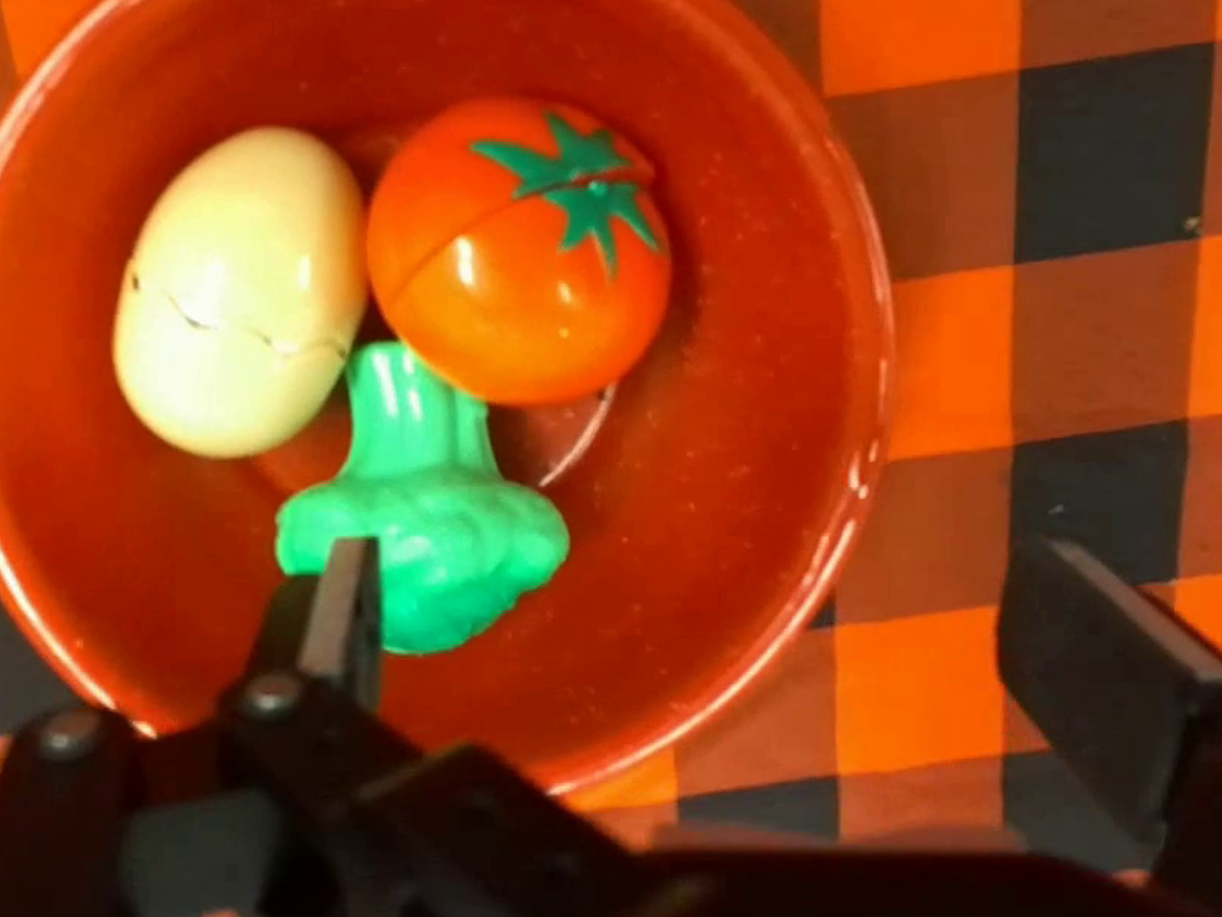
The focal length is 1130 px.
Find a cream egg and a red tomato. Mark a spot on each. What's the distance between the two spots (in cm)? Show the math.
Cream egg: at (242, 301), depth ≈ 20.4 cm
Red tomato: at (515, 224), depth ≈ 18.9 cm
Difference in the image plane ≈ 5.0 cm
Depth difference = 20.4 - 18.9 = 1.5 cm
Straight-line distance = √(difference in the image plane² + depth difference²) = √(5.0² + 1.5²) = 5.2 cm
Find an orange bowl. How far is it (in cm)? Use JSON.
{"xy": [338, 13], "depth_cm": 20.1}
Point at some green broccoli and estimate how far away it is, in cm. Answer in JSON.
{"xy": [467, 532], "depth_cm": 20.6}
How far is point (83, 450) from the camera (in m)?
0.222
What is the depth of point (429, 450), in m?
0.216
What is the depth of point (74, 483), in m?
0.220
